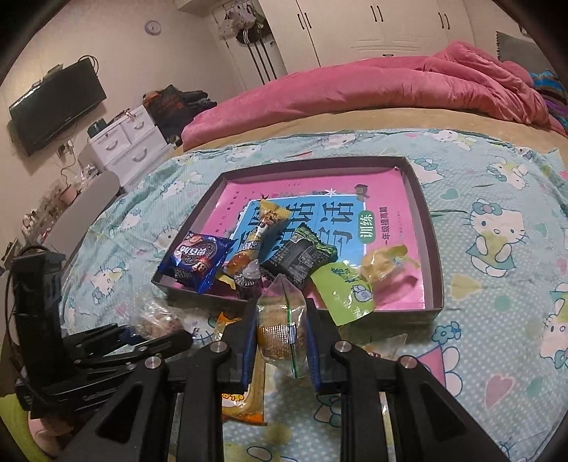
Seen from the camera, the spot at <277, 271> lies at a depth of 203 mm.
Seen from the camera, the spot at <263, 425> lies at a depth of 135 mm.
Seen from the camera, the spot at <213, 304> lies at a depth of 203 mm.
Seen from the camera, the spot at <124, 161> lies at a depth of 1082 mm.
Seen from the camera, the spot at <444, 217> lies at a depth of 206 mm.
